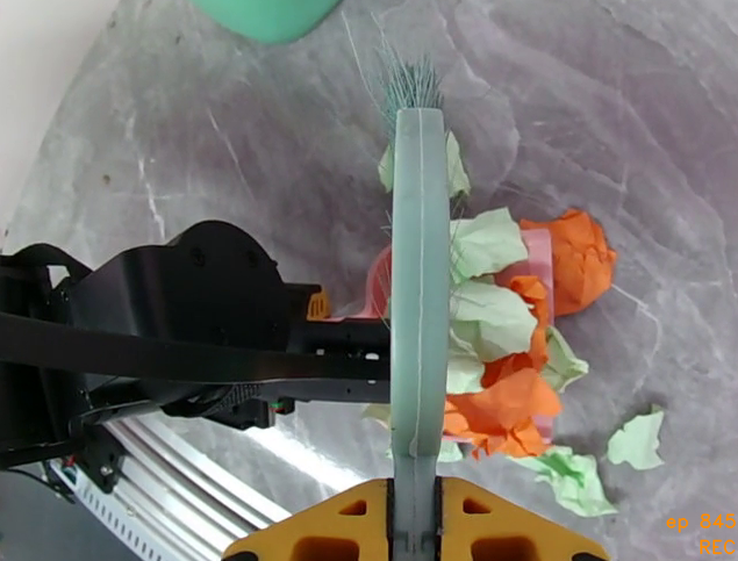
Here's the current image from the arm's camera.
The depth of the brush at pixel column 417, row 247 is 78 millimeters.
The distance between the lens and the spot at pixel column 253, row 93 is 441 millimeters.
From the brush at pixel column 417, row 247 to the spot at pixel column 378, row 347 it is 171 millimeters.
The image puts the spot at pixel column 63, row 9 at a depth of 498 millimeters.
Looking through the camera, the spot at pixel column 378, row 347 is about 244 millimeters away.
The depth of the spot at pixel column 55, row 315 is 161 millimeters.
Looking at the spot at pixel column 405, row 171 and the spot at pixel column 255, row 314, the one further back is the spot at pixel column 255, row 314.
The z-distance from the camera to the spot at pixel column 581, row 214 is 351 millimeters.
